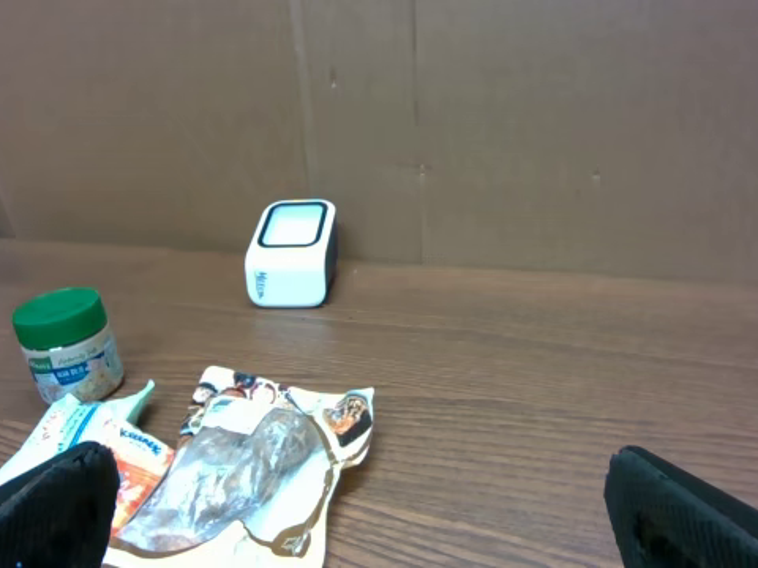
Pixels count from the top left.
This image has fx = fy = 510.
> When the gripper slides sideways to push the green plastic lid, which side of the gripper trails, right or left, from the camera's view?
right
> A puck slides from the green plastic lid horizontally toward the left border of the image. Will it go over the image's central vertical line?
no
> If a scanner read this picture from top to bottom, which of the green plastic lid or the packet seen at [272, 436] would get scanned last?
the packet
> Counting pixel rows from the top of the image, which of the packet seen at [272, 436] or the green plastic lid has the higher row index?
the packet
